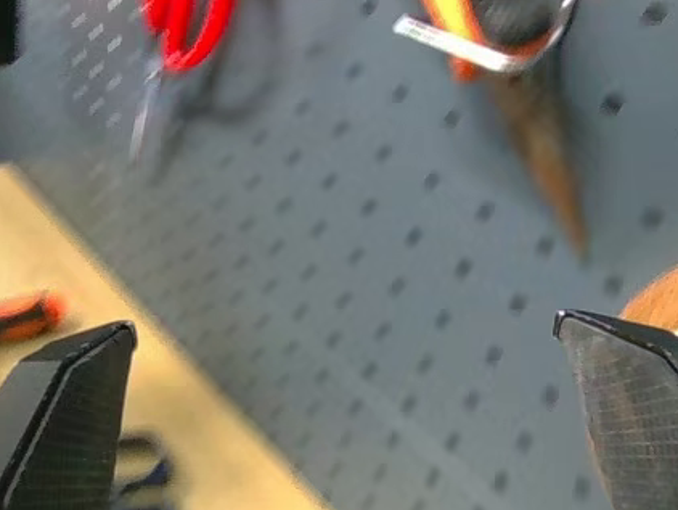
I'd like the distance from the camera to the point at (142, 227).
A. 185 millimeters B. 883 millimeters C. 404 millimeters D. 1931 millimeters
C
Q: distance between the point at (553, 172) and the point at (110, 119)?
A. 155 millimeters B. 296 millimeters C. 81 millimeters D. 566 millimeters
B
Does the point at (632, 456) or the point at (553, 172) sit farther from the camera?
A. the point at (553, 172) B. the point at (632, 456)
A
